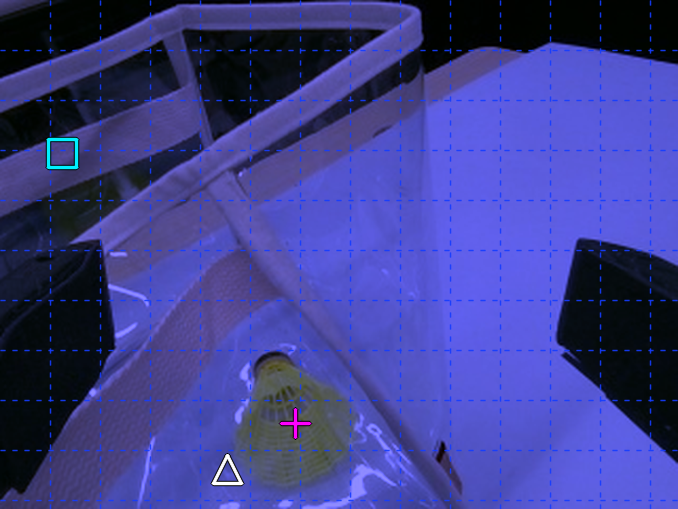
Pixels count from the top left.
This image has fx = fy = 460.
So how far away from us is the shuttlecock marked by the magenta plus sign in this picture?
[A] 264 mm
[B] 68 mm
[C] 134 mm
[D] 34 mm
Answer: A
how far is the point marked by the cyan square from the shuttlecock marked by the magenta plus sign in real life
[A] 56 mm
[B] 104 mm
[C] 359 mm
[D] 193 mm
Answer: D
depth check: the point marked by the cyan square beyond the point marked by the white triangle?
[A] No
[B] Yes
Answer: A
